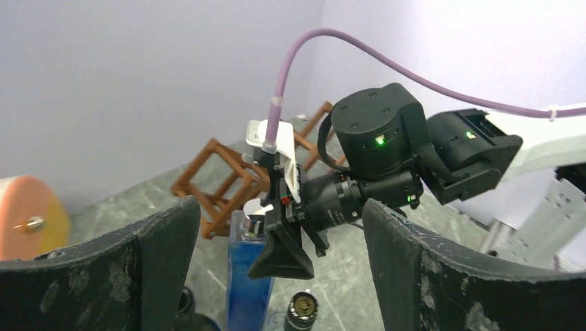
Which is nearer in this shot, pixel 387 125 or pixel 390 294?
pixel 390 294

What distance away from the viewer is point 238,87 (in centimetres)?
83.6

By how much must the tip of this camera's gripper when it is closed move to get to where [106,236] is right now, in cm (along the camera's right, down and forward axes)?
(-5.2, 0.4, -5.6)

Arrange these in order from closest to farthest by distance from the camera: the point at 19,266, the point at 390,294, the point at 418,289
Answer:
the point at 19,266, the point at 418,289, the point at 390,294

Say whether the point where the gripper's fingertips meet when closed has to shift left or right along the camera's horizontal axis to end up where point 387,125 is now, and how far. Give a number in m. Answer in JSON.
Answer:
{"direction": "right", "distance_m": 0.078}

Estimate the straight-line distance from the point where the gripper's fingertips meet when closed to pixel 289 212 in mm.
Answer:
127

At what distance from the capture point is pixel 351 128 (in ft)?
0.775

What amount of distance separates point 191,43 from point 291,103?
0.451 metres

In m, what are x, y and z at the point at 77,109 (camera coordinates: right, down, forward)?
(-0.413, -0.112, 0.567)

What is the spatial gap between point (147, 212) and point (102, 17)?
40.5cm

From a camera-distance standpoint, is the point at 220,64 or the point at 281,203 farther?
the point at 220,64

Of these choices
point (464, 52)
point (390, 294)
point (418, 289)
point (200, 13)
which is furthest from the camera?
point (464, 52)

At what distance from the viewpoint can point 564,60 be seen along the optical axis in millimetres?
594

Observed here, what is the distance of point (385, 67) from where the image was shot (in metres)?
0.859

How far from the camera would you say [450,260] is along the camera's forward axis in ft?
0.240

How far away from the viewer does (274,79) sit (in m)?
0.929

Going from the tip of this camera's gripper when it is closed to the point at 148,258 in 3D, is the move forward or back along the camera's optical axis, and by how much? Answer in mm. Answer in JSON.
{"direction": "back", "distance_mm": 54}

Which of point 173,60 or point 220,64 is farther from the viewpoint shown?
point 220,64

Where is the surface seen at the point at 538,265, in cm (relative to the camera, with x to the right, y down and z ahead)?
(38.5, 15.3, 46.0)

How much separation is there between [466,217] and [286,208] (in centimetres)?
73.5

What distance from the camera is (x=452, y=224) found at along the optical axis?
785 mm

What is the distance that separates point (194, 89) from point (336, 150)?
18.53 inches

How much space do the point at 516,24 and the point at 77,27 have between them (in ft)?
2.792

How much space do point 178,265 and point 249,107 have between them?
0.828 meters

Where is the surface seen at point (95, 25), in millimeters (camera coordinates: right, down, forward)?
(-348, -252, 522)

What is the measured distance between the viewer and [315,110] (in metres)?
1.114

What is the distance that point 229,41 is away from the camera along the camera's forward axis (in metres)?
0.739
